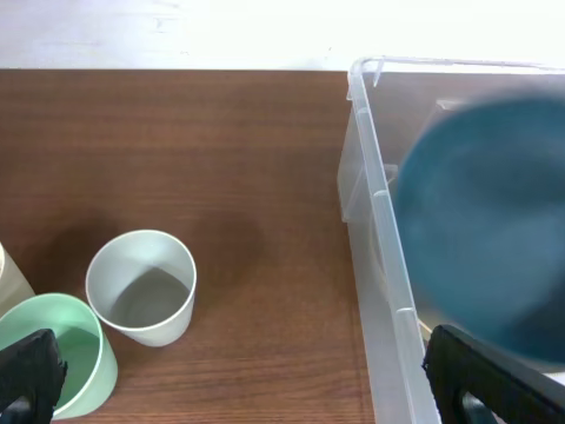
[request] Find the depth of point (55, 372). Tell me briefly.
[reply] It's roughly 8.9 cm from the lens.
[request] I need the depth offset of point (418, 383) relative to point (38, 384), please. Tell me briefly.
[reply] 10.4 cm behind.
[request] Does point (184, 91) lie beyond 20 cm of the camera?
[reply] yes
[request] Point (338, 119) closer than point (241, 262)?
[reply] no
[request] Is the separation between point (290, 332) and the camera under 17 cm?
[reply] no
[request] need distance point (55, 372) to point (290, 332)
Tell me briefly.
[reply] Roughly 26.7 cm in a straight line.
